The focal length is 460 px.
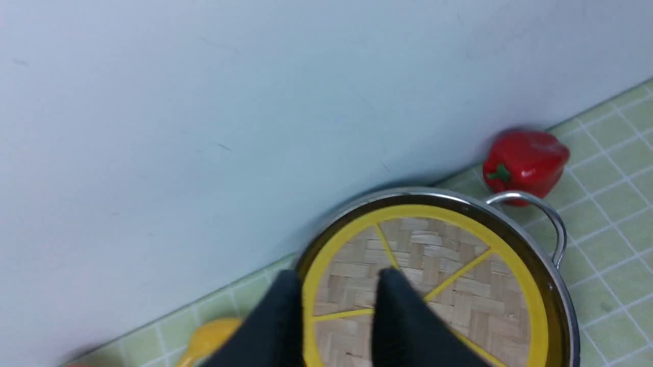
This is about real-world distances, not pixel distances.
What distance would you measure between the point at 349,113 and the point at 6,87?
0.232 m

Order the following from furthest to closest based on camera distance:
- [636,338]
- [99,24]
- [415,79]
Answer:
1. [636,338]
2. [415,79]
3. [99,24]

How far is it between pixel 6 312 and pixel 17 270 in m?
0.072

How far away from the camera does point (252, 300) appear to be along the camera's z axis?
55.3 centimetres

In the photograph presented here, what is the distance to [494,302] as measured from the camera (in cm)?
40.4

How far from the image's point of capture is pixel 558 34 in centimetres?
40.5

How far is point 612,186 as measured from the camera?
0.532 meters

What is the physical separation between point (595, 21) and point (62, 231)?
0.478 meters

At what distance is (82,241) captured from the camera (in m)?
0.373

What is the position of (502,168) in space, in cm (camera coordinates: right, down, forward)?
(20.0, -2.3, 53.3)

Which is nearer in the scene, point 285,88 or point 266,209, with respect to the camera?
point 285,88

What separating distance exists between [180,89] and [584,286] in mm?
446

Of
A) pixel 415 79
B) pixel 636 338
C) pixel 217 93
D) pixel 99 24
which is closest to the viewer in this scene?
pixel 99 24

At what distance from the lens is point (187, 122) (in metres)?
0.314

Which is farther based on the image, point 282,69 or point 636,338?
point 636,338

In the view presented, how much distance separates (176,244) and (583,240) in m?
0.432

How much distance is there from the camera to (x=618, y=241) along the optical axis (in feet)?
1.652

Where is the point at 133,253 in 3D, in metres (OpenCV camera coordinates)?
(-0.176, 0.058, 0.418)

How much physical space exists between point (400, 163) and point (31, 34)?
0.341m

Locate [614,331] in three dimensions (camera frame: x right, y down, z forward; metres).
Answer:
(0.288, 0.144, 0.465)

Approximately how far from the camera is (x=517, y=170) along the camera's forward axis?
0.506 m

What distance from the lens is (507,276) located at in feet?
1.362

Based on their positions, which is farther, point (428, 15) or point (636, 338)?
point (636, 338)
